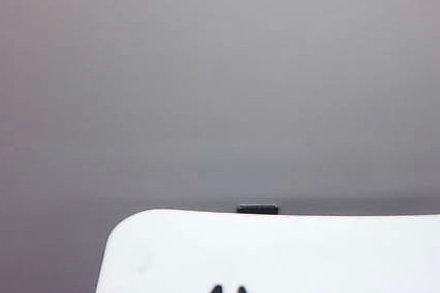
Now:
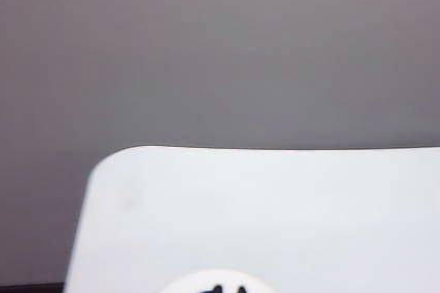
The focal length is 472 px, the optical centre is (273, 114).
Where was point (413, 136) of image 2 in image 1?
[413, 197]
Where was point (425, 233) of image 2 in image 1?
out of view
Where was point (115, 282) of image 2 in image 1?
out of view
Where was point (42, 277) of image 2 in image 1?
out of view
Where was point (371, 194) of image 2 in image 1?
[367, 265]
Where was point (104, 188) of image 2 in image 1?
[120, 250]
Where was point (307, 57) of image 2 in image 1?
[312, 119]
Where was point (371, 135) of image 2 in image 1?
[373, 194]
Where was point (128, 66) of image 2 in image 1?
[144, 121]
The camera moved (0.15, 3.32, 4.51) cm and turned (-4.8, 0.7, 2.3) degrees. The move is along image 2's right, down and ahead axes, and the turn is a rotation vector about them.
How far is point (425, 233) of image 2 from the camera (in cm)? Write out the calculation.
Match in image 1: out of view, so can't triangulate
Depth ≈ 41.6 cm
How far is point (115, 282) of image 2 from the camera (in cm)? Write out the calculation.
Match in image 1: out of view, so can't triangulate
Depth ≈ 35.1 cm
